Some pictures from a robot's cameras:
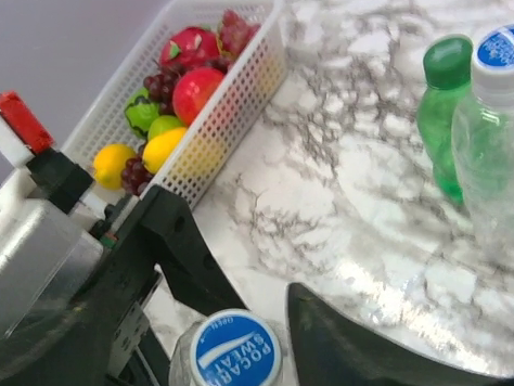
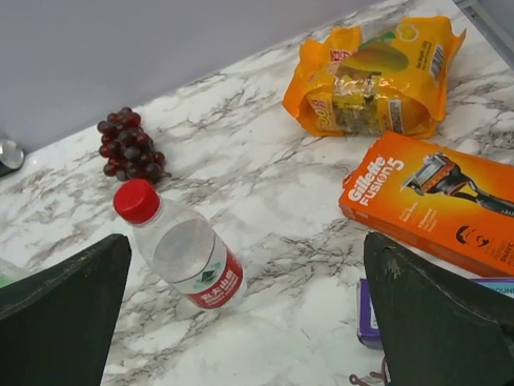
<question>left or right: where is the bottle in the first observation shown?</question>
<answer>Right.</answer>
